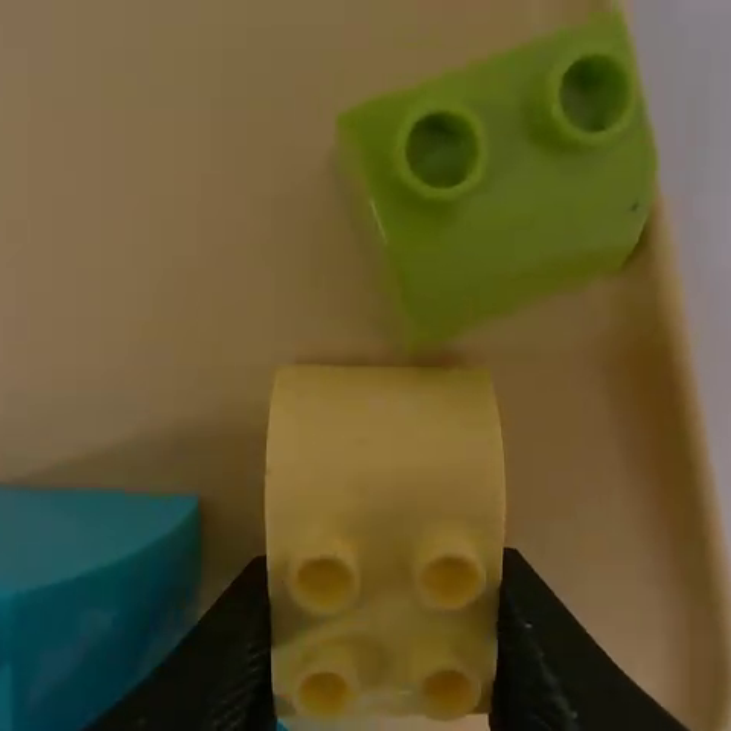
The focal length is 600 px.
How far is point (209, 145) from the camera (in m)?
0.090
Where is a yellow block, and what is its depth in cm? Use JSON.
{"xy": [384, 459], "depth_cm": 7.8}
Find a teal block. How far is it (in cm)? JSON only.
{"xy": [81, 585], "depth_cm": 6.9}
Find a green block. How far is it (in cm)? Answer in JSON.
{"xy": [506, 183], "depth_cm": 6.7}
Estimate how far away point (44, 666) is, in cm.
6.5
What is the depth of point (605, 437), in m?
0.105
